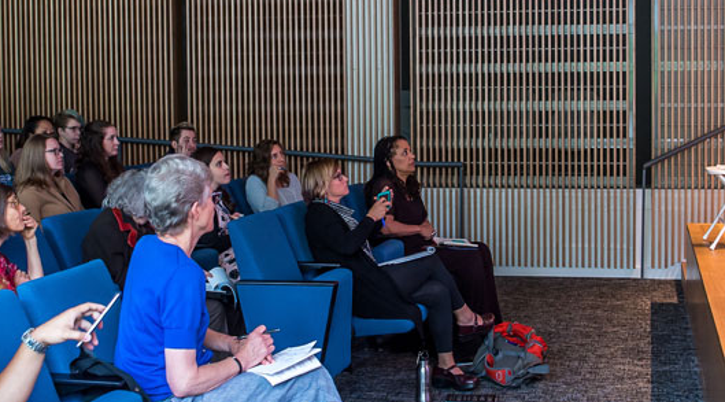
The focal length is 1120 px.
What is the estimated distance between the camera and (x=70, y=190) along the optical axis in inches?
272

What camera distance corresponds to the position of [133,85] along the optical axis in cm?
1052

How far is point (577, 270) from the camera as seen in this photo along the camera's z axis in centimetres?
1003

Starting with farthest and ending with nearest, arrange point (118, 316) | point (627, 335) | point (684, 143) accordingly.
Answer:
point (684, 143) > point (627, 335) > point (118, 316)

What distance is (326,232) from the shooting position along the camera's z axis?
6.22m

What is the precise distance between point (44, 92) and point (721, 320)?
7444 mm

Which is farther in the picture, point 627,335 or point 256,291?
point 627,335

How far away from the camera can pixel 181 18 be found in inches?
414

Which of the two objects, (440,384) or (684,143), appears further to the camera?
(684,143)

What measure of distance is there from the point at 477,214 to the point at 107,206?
530 cm

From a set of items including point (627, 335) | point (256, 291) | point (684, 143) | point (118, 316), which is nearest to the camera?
point (118, 316)

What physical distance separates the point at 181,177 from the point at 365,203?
14.0ft

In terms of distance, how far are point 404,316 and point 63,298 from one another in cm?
263

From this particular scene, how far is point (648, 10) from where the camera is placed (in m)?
9.87

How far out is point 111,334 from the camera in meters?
4.09

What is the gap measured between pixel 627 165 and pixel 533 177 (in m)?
0.83

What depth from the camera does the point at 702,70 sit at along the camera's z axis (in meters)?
9.64

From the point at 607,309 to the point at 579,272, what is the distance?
1.63 meters

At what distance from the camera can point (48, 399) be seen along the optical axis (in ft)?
11.1

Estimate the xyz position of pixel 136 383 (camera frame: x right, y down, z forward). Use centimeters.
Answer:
(-72, 58, 359)

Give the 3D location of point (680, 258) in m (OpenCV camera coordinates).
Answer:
(2.82, 0.51, 9.86)

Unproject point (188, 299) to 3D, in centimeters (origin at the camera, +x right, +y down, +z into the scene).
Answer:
(-54, 31, 348)

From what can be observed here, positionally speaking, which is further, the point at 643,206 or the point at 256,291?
the point at 643,206
